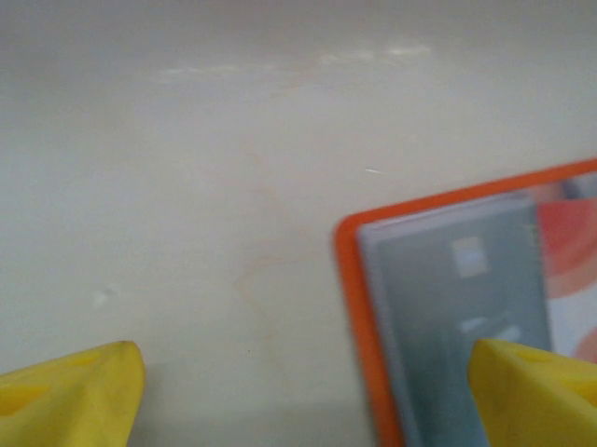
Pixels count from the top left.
**Question:** Give me the range from the camera to point (238, 416).
**Answer:** That's 10.7 cm.

**Question:** If I'm looking through this camera, how far away is point (62, 300)?
**Answer:** Depth: 10.8 cm.

**Question:** Camera distance of point (291, 412)?
**Answer:** The camera is 10.7 cm from point (291, 412).

**Question:** At what distance from the camera does point (318, 242) appear?
**Answer:** Somewhere near 11.1 cm.

**Question:** What depth would a depth sensor at the camera report for point (501, 125)?
**Answer:** Maybe 11.6 cm.

